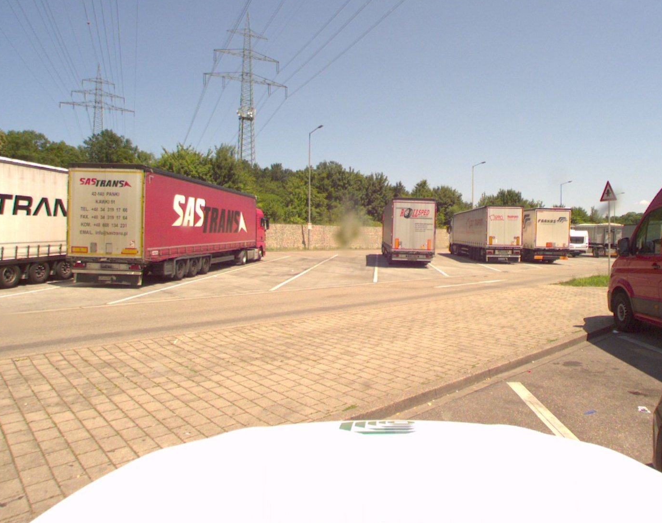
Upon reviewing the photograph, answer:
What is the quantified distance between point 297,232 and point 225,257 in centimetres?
2525

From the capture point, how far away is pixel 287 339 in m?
6.84

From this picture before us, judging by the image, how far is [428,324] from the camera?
804 centimetres

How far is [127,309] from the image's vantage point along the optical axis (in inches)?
455

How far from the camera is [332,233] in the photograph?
51.5 metres

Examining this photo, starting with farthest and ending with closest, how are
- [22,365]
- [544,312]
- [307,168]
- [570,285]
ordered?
1. [307,168]
2. [570,285]
3. [544,312]
4. [22,365]

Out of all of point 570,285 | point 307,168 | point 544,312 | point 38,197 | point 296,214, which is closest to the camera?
point 544,312

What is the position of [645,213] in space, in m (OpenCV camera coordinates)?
(5.05, -0.75, 7.00)

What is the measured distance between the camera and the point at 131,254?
15750mm

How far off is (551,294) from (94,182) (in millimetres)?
14406

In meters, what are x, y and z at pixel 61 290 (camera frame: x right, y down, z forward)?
(-8.47, 0.88, 15.61)

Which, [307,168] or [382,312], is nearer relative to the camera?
[382,312]

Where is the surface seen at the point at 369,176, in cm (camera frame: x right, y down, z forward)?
(538, -1124, 6177)

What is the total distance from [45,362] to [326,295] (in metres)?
8.77

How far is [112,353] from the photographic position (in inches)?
246

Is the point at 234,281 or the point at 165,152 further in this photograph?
the point at 165,152

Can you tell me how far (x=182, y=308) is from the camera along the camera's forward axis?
11500mm

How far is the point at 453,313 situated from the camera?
9149mm

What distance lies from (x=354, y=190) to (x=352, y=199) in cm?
127

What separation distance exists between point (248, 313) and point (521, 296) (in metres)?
6.84

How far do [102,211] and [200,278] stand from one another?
5100 millimetres

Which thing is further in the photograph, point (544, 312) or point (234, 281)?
point (234, 281)

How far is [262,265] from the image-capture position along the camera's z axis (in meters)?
27.0
